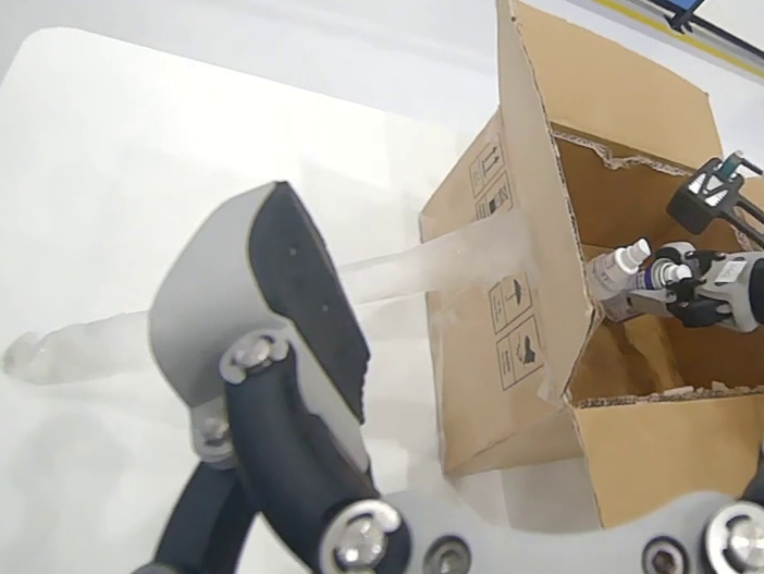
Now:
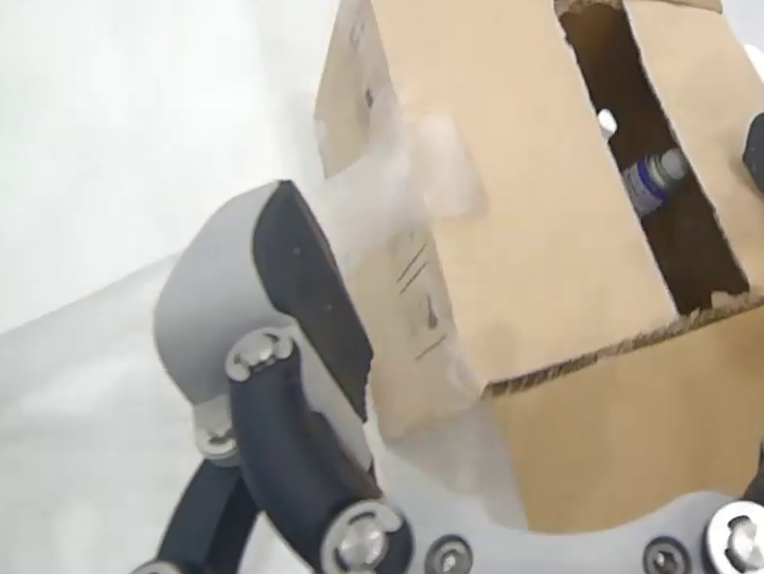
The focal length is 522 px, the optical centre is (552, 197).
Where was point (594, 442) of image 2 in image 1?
[635, 457]
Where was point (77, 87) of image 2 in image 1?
[264, 165]
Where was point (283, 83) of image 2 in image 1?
[399, 185]
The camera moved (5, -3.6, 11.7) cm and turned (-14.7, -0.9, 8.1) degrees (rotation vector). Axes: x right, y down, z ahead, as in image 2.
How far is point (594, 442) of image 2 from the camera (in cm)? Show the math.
Same point in image 1: (635, 457)
Lens distortion: small
Without the rotation = (635, 457) rotated by (14.7, 0.9, -8.1) degrees = (660, 294)
Parallax in y = 294 − 442 = -148 px
Pixels from centre = 294 − 197 = 97 px
Depth = (focal length × move down − pixels from centre × move ahead) / parallax = (522 × (-3.6) − 97 × 11.7) / (-148) = (-1879.2 − 1134.9) / (-148) = -3014.1 / (-148) = 20.4 cm
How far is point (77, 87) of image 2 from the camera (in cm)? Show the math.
Same point in image 1: (264, 165)
Lens distortion: too large to triangulate
Depth ≈ 32.0 cm
